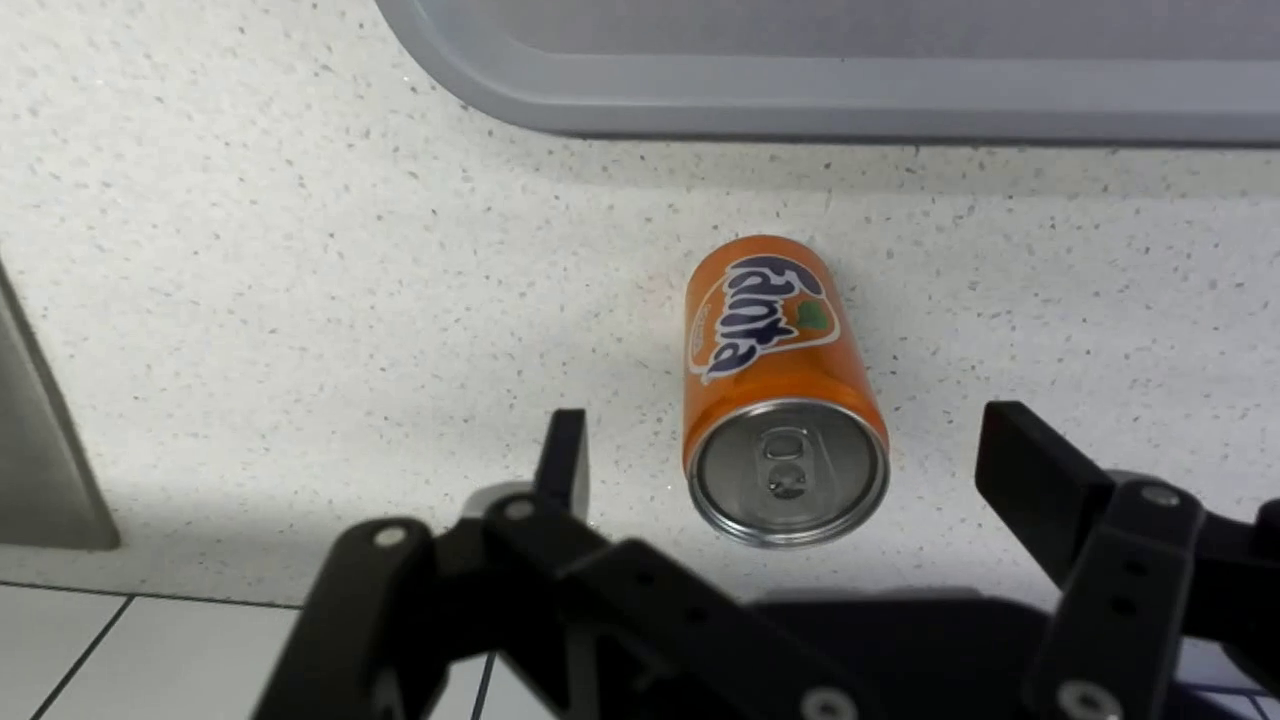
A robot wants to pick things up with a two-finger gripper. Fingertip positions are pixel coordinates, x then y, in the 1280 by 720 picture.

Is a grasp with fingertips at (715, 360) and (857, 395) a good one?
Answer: No

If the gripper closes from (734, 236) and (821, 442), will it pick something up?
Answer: No

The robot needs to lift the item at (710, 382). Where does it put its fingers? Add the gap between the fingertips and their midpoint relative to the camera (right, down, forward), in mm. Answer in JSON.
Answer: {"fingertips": [[652, 426], [911, 390]], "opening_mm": 77, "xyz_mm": [39, 17, 218]}

